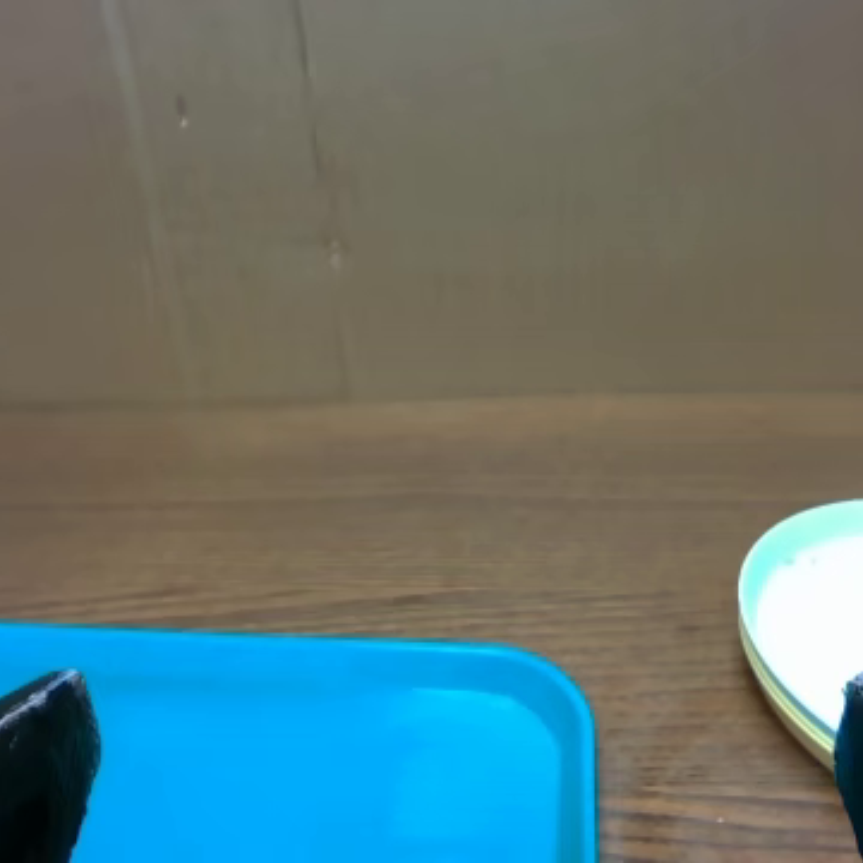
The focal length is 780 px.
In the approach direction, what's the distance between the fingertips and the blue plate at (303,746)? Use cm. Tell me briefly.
About 16.5 cm, forward only.
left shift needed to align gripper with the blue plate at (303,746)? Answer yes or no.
yes
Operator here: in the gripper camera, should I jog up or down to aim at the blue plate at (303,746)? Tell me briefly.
Down, toward the blue plate at (303,746).
